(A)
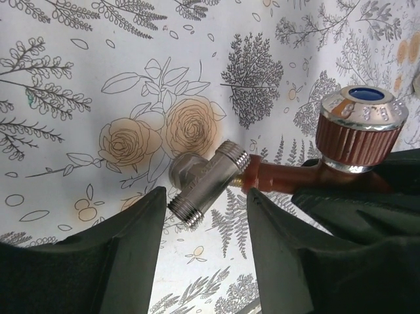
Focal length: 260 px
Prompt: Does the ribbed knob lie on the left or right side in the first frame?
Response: right

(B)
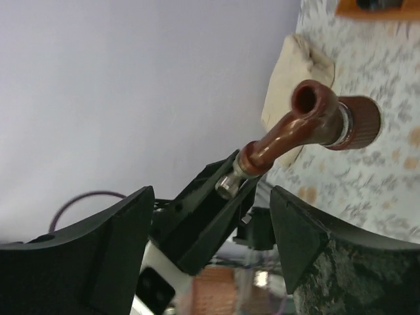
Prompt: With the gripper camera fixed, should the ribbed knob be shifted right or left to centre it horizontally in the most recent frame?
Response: left

